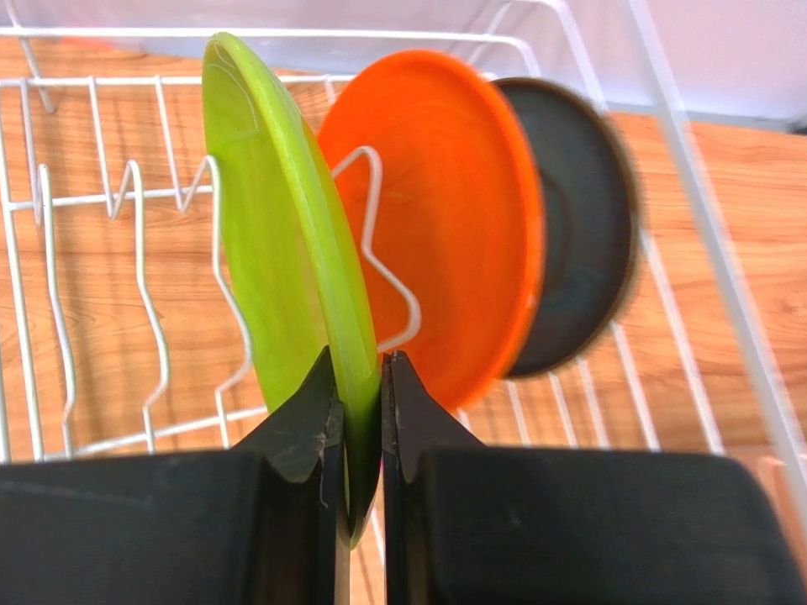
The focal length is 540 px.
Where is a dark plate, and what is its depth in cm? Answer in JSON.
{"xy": [577, 214], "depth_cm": 22.5}
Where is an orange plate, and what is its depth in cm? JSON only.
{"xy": [443, 214], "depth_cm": 20.7}
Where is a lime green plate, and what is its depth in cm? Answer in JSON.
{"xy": [279, 226], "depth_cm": 18.0}
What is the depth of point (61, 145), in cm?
27.0
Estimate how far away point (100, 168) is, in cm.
27.2
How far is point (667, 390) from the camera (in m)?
0.353
